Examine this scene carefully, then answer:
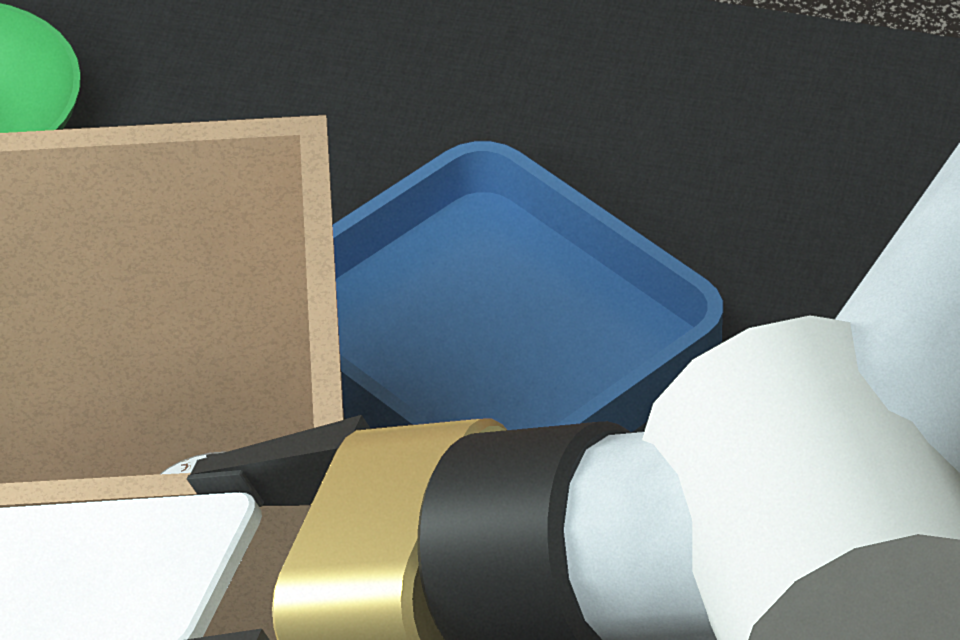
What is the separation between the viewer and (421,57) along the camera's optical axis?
6.672 feet

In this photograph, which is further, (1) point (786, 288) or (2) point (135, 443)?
(1) point (786, 288)

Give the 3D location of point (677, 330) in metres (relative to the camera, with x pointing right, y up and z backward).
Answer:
(0.087, -0.005, -1.894)

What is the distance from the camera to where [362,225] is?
6.281 ft

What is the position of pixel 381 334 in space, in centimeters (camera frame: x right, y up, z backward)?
(-4.4, -0.6, -189.5)

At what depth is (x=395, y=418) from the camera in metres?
1.828

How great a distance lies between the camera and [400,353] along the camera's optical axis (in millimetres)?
1886

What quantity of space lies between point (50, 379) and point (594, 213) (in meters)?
0.288

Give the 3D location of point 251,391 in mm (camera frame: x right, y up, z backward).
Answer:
(-94, -29, -1763)

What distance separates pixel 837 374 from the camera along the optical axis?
1.247 m

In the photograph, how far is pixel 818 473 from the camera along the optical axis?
121.8cm

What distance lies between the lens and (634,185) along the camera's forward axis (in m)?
1.967

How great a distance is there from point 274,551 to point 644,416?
338 millimetres

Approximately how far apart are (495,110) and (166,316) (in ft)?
1.055

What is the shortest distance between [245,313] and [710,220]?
0.980 ft

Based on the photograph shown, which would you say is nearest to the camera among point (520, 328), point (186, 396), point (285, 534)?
point (285, 534)

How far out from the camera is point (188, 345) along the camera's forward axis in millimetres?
1742

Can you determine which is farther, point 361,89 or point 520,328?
point 361,89

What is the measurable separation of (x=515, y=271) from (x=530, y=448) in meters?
0.636

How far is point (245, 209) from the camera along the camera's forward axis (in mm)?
1691

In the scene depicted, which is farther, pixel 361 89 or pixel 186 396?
pixel 361 89

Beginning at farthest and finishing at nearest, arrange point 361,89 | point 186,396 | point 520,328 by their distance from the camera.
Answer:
point 361,89, point 520,328, point 186,396

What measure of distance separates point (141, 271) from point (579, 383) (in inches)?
9.63
